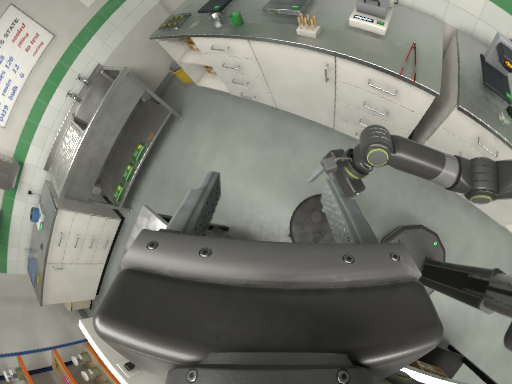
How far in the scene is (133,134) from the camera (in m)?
2.059

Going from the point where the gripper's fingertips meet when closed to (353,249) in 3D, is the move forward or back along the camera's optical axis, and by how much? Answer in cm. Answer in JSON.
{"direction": "back", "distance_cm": 9.0}

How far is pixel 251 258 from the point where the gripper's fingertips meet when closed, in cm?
9.8

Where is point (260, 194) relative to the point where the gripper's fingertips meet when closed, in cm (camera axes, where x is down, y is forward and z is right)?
(2.4, 152.3, 2.3)

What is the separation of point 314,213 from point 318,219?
34 millimetres

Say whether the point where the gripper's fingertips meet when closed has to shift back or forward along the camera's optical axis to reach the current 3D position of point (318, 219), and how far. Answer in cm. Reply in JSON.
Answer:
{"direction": "forward", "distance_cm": 80.1}

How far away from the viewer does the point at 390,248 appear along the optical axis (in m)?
0.073

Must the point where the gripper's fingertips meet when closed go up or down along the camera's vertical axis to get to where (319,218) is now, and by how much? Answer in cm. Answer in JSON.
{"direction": "down", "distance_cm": 12.7}

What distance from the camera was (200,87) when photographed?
7.083 feet

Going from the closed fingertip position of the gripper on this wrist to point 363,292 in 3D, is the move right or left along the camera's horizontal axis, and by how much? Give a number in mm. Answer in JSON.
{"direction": "right", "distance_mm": 21}

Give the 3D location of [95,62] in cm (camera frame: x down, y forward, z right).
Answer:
(-127.0, 142.2, -157.5)

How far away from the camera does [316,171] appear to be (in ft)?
1.719

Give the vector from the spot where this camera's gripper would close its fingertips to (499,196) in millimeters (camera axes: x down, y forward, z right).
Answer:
(14, 77, 499)

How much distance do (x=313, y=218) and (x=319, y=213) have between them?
0.037 m

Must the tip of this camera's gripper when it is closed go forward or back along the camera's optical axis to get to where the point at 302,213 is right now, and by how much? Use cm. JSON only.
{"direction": "forward", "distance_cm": 84.5}

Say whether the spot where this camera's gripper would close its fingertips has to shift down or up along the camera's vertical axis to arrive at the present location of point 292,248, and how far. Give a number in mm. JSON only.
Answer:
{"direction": "down", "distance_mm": 24}

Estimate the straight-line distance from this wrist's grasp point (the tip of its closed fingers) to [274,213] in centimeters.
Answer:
147.3

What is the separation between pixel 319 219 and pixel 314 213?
0.121 ft

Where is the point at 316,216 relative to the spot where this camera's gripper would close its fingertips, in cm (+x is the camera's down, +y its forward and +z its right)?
(11.8, 80.7, 26.9)

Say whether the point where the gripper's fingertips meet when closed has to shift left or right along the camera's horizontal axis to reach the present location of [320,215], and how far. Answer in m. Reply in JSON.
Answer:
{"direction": "right", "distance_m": 0.287}
